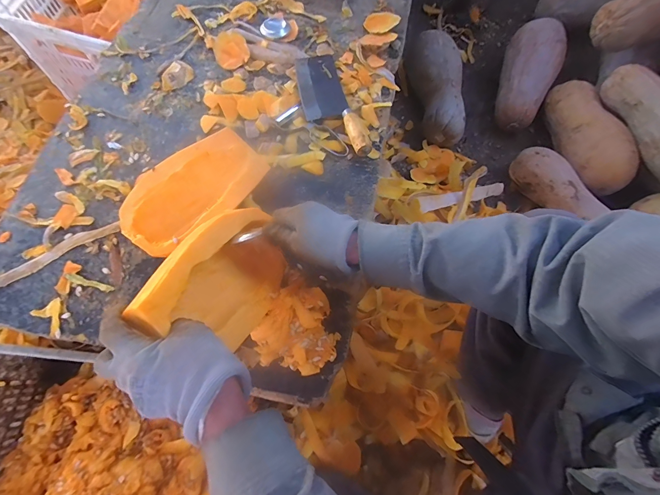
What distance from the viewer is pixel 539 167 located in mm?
819

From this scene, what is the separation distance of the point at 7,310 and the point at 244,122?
48.2 cm

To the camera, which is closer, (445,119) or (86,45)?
(86,45)

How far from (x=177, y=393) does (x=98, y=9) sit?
3.252 feet

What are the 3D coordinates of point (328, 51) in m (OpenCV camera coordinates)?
(-0.004, -0.412, 0.666)

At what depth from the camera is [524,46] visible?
3.098ft

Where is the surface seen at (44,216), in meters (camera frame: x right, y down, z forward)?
(-0.476, -0.051, 0.527)

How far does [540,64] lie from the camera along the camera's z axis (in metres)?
0.934

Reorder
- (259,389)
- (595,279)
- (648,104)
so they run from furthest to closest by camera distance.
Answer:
(648,104), (259,389), (595,279)

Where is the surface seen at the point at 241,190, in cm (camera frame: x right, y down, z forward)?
(-13.9, -9.0, 49.7)

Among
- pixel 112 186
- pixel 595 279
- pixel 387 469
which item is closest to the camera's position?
pixel 595 279

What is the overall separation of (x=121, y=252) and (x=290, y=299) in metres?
0.297

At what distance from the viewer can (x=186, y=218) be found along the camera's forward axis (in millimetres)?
500

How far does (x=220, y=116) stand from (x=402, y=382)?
0.659m

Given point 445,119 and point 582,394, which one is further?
point 445,119

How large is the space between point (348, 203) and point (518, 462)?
16.81 inches

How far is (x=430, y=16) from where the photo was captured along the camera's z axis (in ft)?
3.866

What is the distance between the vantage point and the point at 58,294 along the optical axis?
490 millimetres

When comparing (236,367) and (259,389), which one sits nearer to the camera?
(236,367)

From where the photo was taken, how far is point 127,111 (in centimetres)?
60.3

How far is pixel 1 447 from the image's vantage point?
594mm

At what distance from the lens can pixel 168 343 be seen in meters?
0.289

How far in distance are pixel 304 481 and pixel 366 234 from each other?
248 millimetres
